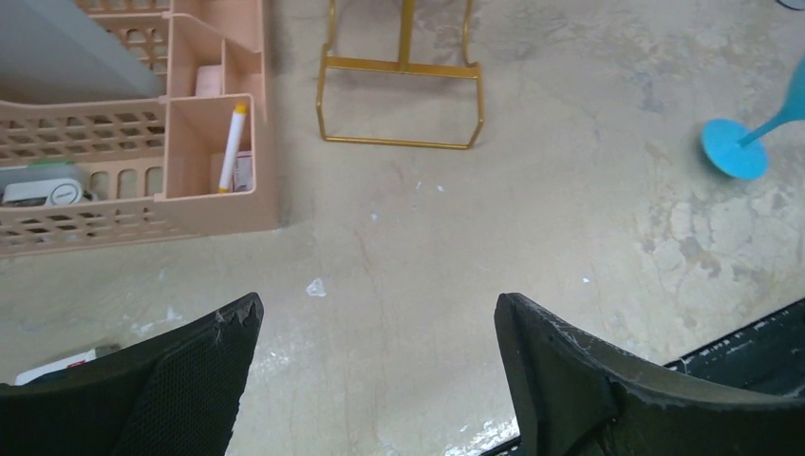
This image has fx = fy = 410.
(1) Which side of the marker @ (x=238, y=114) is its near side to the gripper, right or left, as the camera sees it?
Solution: Right.
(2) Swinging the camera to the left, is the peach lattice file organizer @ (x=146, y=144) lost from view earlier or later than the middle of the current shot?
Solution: Later.
